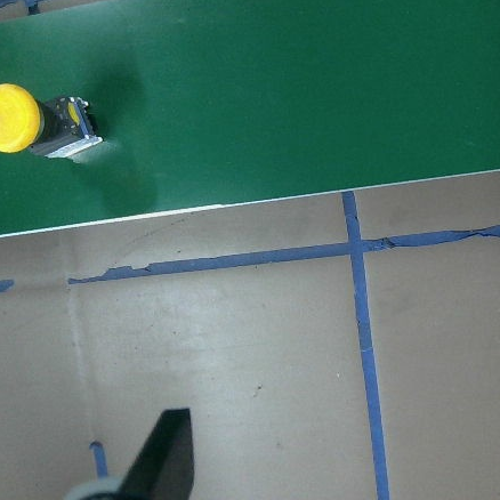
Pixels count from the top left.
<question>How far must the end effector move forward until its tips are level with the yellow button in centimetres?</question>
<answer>Along the tool axis, the yellow button sits beyond the tool tip by 15 centimetres.</answer>
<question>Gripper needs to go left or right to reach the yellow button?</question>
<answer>Relative to the gripper, the yellow button is on the left.</answer>
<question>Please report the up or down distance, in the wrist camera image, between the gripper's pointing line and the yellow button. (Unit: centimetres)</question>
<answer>For the arm to point straight at the yellow button, its up/down shift in the gripper's own frame is 10 centimetres up.</answer>
